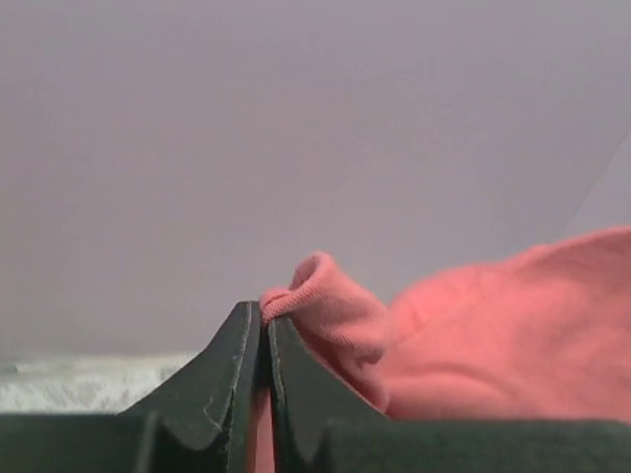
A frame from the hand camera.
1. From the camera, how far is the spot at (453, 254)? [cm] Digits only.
87.6
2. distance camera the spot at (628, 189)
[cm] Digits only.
84.3
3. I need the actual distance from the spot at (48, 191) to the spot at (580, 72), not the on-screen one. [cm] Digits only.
64.3
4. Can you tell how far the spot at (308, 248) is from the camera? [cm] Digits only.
76.6
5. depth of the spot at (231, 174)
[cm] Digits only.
65.2
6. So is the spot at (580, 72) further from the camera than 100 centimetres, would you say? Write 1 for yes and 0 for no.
0
